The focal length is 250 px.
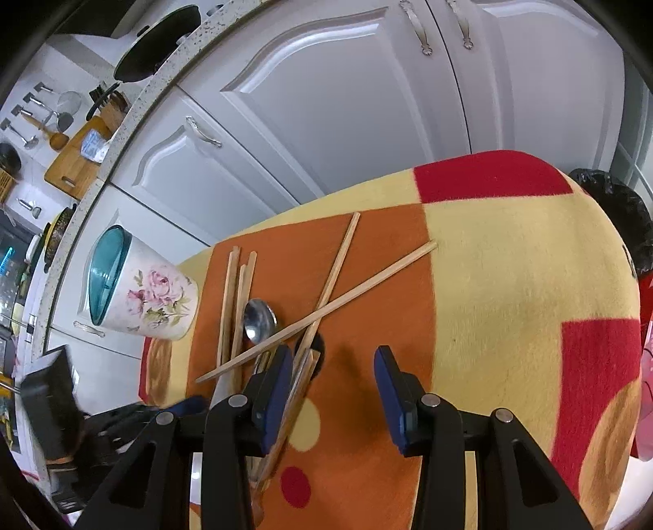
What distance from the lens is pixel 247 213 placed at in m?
0.70

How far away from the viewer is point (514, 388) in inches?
4.18

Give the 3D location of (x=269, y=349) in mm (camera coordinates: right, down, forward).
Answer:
(-50, 50, 199)

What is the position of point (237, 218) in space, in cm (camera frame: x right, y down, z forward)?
(-28.7, -22.1, 72.9)

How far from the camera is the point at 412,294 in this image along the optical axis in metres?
0.16

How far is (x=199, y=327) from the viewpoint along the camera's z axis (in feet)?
0.88

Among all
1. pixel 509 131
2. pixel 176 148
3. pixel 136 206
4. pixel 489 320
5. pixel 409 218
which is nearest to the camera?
pixel 489 320

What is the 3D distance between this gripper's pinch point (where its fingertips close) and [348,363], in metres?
0.04

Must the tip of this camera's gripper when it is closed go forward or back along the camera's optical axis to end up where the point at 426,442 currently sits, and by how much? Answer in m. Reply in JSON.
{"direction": "back", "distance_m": 0.064}

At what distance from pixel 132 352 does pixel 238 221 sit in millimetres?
539

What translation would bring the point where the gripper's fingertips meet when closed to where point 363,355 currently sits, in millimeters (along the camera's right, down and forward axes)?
(21, 7, 33)

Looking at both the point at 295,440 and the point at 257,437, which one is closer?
the point at 257,437

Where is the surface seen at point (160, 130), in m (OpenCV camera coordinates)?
(-0.381, -0.360, 0.386)

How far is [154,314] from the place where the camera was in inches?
9.22

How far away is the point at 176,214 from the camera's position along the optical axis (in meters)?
0.70

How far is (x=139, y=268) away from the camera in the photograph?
213 millimetres

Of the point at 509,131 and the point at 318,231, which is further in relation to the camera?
the point at 509,131

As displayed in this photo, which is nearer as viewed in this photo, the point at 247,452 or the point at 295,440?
the point at 247,452

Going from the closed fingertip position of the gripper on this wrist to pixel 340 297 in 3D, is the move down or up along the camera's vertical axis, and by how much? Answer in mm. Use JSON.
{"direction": "up", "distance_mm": 31}

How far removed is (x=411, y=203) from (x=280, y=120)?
37.7 centimetres

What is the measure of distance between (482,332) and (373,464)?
10.6 cm

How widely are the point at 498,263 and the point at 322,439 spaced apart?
167 mm

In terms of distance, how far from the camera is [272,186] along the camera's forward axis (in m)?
0.59

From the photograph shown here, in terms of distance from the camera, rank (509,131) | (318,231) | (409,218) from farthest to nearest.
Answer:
(509,131) → (318,231) → (409,218)

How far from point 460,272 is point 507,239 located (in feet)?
0.14

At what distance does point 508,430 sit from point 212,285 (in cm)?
30.9

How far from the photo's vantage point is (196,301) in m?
0.29
